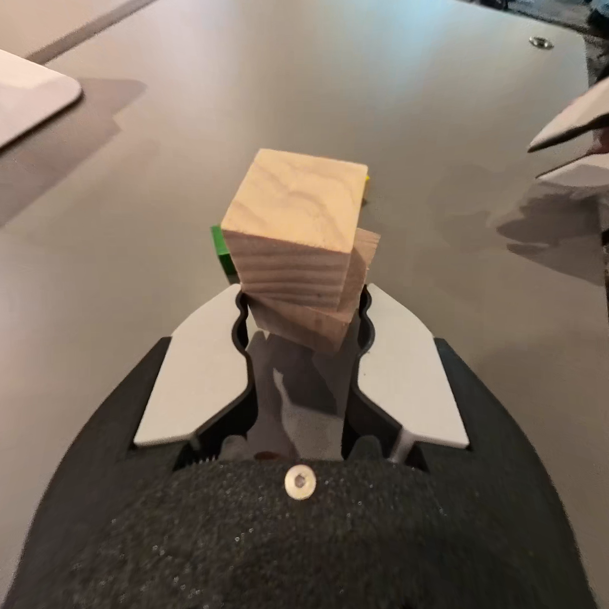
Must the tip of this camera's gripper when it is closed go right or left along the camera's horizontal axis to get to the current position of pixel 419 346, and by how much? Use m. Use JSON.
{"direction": "right", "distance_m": 0.040}

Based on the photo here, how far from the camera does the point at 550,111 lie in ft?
0.985

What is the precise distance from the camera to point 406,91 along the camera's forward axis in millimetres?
298

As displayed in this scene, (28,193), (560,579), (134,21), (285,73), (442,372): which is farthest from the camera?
(134,21)

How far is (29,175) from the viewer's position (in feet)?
0.691

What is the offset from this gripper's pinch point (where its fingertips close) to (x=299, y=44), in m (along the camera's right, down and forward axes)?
(-0.005, -0.321, 0.182)

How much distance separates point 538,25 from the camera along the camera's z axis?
396 millimetres

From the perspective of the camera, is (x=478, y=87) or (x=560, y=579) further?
(x=478, y=87)

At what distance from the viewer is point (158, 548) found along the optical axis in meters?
0.041

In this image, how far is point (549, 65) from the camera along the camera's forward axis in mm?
345

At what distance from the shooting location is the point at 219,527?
43 mm

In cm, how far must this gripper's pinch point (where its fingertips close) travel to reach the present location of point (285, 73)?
30.3

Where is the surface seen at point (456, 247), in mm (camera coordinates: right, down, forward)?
(125, -47, 210)

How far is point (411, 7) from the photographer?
1.285ft

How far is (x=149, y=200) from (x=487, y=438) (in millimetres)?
254

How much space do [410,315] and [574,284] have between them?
200 mm

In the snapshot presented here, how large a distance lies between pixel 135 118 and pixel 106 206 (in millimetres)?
113

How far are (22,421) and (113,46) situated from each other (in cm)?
40.0

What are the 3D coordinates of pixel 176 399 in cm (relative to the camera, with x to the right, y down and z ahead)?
(-3.4, 2.5, 6.9)

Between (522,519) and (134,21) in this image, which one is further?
(134,21)

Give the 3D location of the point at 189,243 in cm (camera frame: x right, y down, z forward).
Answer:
(-8.8, -4.7, 19.5)

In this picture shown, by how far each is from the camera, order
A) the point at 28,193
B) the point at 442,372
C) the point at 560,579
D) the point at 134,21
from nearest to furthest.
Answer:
the point at 560,579 < the point at 442,372 < the point at 28,193 < the point at 134,21

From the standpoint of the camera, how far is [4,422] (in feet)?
0.457

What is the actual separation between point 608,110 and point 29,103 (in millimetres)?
454

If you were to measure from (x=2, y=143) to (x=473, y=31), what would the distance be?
1.933ft

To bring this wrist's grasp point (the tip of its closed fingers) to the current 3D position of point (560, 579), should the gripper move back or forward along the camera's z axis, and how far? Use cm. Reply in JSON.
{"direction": "back", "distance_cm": 10.2}
